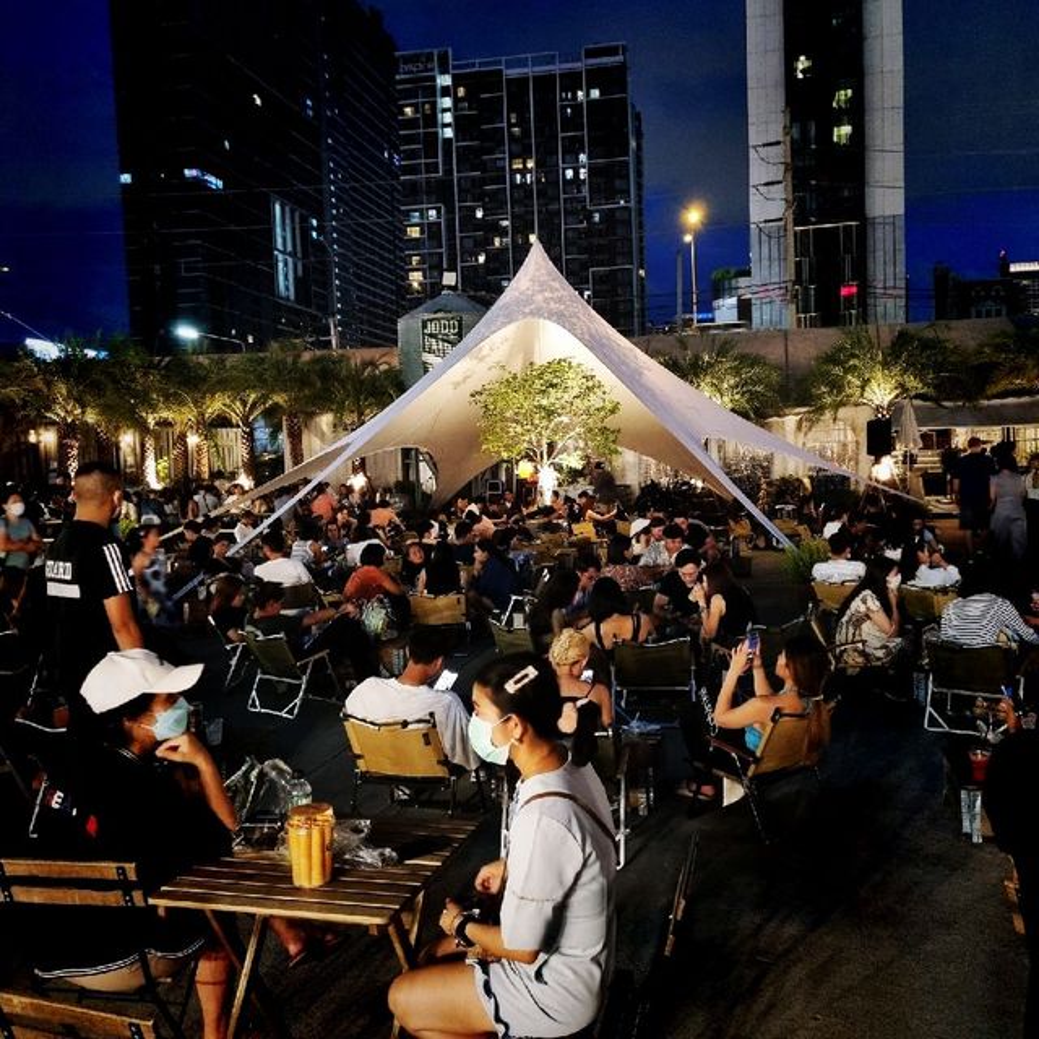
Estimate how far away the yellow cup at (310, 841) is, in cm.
273.6
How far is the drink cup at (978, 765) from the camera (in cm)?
419.9
